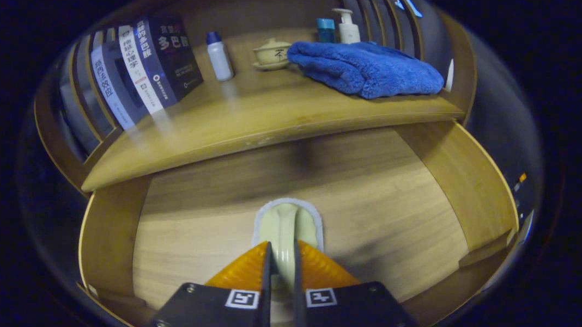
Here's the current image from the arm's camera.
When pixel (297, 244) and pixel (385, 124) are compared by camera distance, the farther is pixel (385, 124).
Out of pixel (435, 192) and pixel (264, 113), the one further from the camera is pixel (435, 192).
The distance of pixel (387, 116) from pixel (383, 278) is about 18.4 centimetres.
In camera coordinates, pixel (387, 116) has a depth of 14.6 centimetres.
